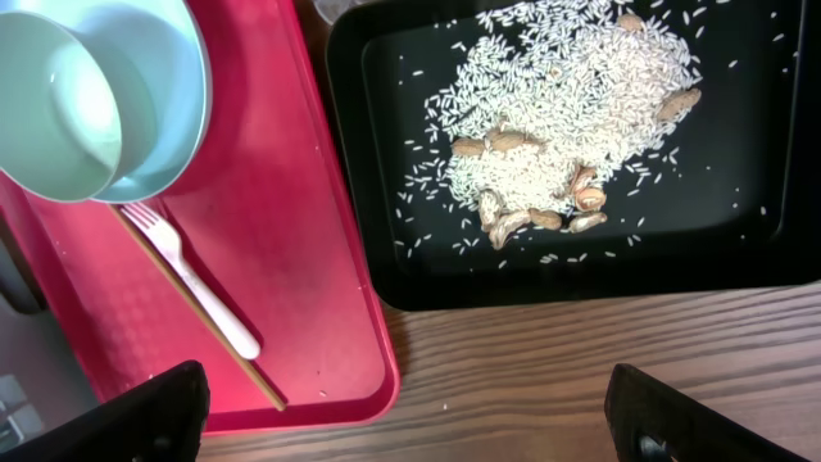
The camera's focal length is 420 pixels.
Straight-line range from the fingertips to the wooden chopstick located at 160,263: 31.7 cm.
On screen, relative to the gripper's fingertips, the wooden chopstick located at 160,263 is higher.
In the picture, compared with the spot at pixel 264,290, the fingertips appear lower.
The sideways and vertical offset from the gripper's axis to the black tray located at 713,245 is 19.6 cm right and 4.8 cm down.
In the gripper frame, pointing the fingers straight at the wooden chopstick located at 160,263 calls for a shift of 20.3 cm left and 9.5 cm down.
